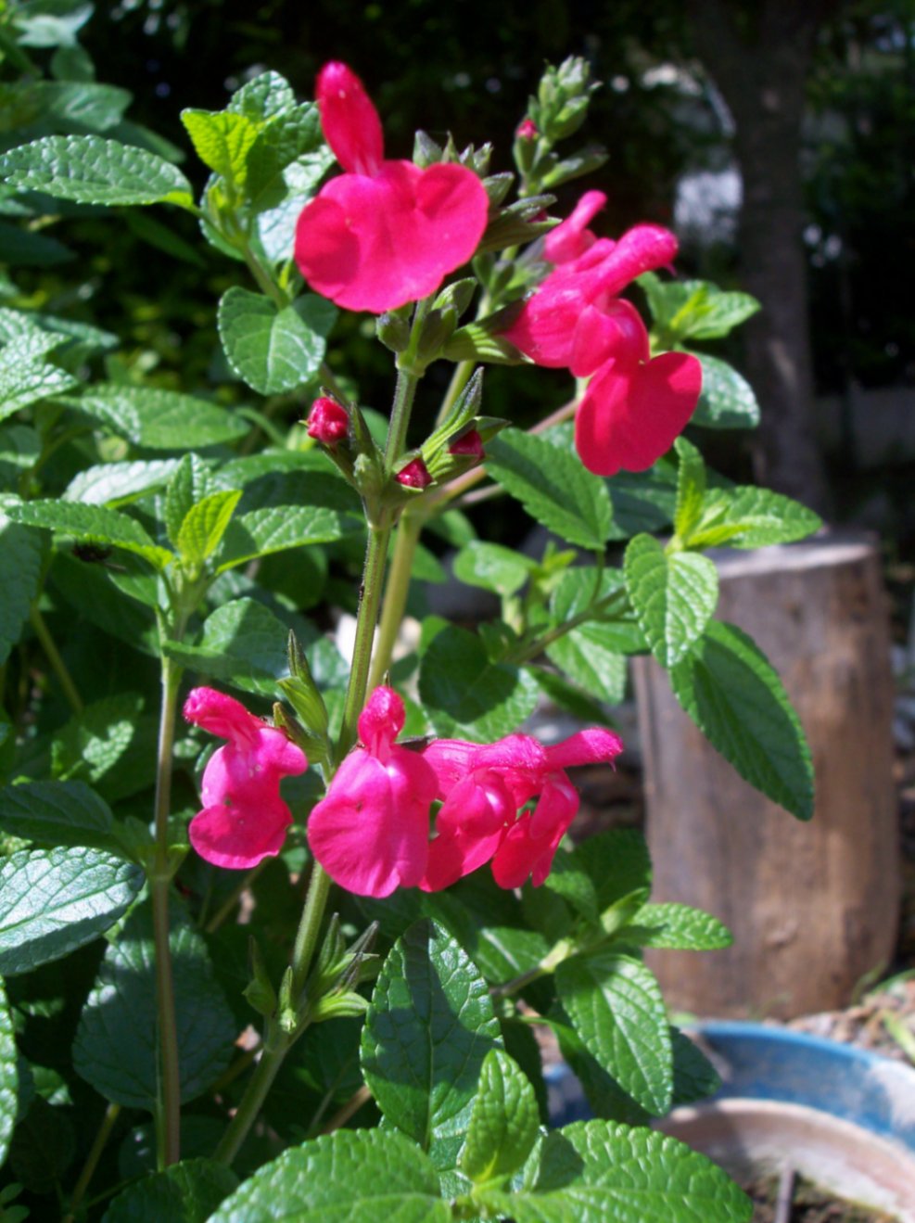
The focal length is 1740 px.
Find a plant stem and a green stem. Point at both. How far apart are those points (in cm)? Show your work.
Plant stem: at (160, 935), depth ≈ 24.0 cm
Green stem: at (341, 750), depth ≈ 22.5 cm
Offset across the image ≈ 3.7 cm
Depth offset = 24.0 − 22.5 = 1.5 cm
Distance = √(offset across the image² + depth offset²) = √(3.7² + 1.5²) = 4.0 cm
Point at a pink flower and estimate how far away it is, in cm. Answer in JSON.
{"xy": [383, 210], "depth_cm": 21.3}
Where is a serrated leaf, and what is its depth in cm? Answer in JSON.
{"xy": [428, 1038], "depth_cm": 21.9}
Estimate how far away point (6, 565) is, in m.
0.25
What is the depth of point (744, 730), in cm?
26.0
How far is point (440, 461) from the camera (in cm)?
22.0
